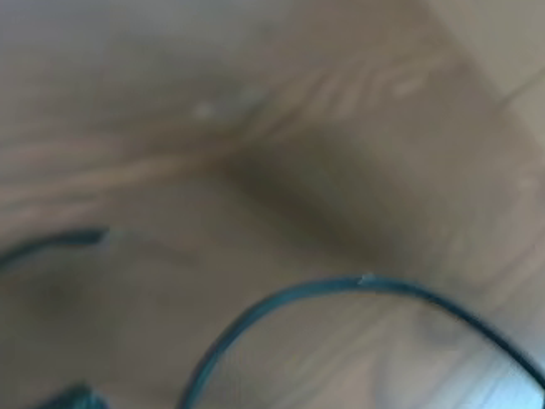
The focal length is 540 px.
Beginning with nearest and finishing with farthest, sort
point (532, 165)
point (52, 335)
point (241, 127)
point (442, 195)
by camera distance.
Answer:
point (52, 335), point (241, 127), point (442, 195), point (532, 165)

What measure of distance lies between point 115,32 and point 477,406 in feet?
1.29

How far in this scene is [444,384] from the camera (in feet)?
1.30

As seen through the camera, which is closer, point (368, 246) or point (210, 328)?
point (210, 328)

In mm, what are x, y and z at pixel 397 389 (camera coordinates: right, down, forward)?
(89, 131, 371)

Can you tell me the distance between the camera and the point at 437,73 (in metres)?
0.69

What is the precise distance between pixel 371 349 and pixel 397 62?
15.57 inches

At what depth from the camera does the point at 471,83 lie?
746 millimetres

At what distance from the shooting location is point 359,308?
1.289 feet

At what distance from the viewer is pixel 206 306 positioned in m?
0.33

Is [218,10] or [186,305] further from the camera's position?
[218,10]

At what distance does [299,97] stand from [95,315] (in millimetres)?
283

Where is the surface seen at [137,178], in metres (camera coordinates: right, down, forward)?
(-0.084, -0.016, 0.349)

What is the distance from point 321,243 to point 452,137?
0.982 ft

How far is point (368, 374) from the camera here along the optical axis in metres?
0.36

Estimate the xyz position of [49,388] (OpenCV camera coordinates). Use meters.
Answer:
(-0.103, 0.086, 0.258)

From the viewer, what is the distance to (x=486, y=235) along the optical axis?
547mm

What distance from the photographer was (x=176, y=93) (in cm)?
41.1

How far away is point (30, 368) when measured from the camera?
0.852 ft

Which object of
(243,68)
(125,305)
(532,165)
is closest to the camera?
(125,305)

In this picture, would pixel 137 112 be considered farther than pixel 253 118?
No

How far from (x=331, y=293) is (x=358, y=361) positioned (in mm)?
51

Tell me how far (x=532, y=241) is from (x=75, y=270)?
509 millimetres
